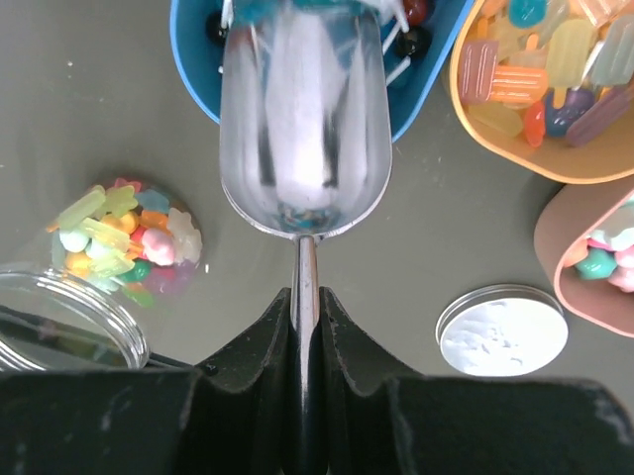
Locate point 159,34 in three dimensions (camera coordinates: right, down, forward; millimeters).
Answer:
(-76, -101, 187)

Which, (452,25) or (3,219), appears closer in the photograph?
(452,25)

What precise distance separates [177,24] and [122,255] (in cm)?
13.9

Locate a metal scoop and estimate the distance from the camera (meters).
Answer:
(305, 119), 0.124 meters

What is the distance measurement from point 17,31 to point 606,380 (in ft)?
1.462

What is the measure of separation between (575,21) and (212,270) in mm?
242

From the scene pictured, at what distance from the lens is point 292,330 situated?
0.104 meters

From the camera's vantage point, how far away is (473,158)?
0.207 meters

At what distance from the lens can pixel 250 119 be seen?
0.124 meters

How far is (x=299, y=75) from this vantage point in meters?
0.121

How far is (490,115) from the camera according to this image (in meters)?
0.178

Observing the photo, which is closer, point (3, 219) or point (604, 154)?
point (604, 154)

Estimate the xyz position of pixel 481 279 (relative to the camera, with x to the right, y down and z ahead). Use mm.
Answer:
(109, 26, 254)

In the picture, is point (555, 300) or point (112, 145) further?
point (555, 300)

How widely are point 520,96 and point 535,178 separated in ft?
0.182

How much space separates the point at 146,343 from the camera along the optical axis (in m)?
0.193

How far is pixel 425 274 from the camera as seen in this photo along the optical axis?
256 mm

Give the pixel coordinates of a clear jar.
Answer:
[59,308]

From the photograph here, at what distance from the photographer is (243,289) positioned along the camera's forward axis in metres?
0.282
